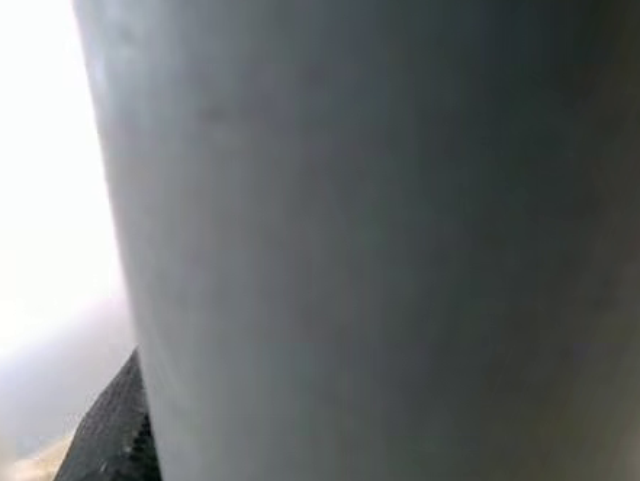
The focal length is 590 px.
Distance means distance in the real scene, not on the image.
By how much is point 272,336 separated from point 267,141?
0.02 meters

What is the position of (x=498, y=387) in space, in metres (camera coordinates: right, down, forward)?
(0.015, 0.013, 0.051)

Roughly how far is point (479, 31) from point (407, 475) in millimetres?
39

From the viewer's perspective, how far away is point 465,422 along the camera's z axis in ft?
0.17

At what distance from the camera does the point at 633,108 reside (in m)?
0.04

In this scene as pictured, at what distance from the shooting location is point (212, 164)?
47 millimetres

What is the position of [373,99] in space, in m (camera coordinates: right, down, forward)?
(0.004, -0.010, 0.041)

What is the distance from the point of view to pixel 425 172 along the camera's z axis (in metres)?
0.04

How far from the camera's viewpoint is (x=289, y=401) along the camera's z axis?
0.05 metres

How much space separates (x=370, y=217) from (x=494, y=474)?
0.03 m

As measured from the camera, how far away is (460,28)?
3.9 cm

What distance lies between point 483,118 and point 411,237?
0.01m

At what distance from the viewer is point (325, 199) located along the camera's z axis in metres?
0.04

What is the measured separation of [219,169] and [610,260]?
3.3 cm

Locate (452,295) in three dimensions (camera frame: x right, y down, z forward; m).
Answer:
(0.010, 0.004, 0.047)

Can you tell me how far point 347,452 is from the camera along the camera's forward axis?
0.06 m

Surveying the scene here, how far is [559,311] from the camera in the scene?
0.162 ft
